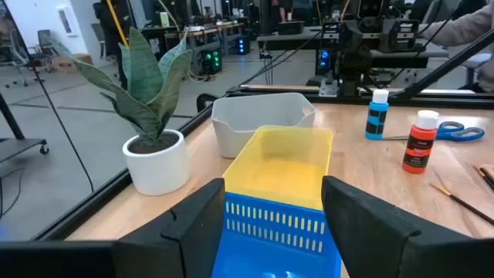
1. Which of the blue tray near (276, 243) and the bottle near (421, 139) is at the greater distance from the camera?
The bottle.
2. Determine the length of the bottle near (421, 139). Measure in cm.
9.9 cm.
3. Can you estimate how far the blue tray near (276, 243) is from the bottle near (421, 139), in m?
0.271 m.
